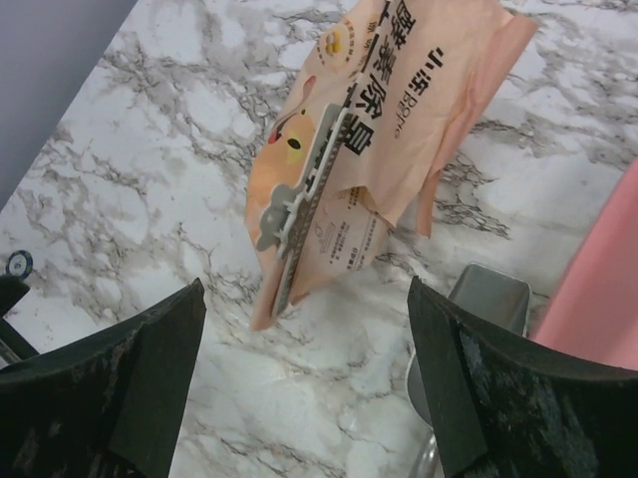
Fingertips to the grey metal scoop: how far, in centimetres? No need to be exact. Write numbers in words. Answer: twenty-three centimetres
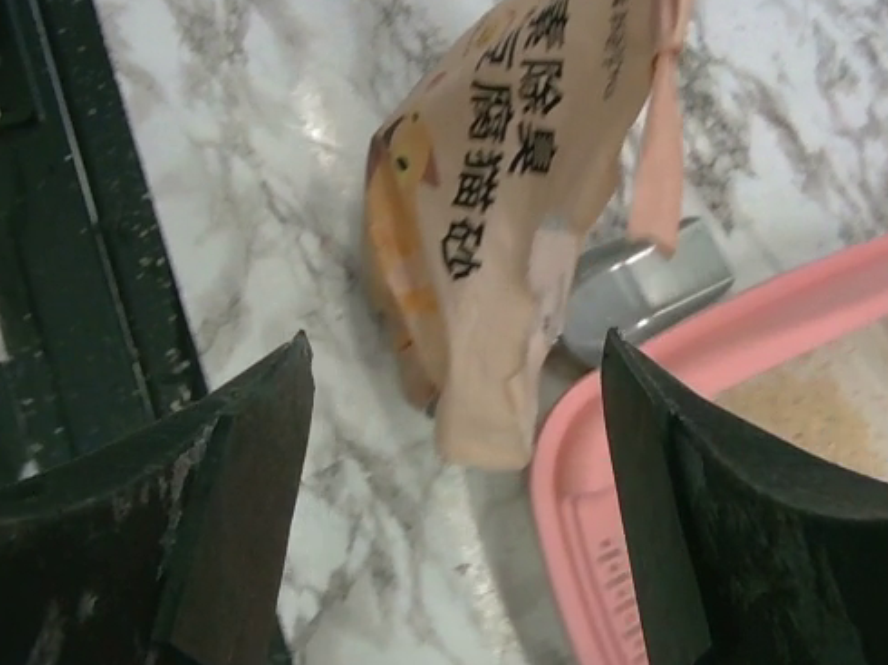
Fingertips to the scoop: how far, in centimetres? No need to be exact. Write numbers in words. Answer: thirty-six centimetres
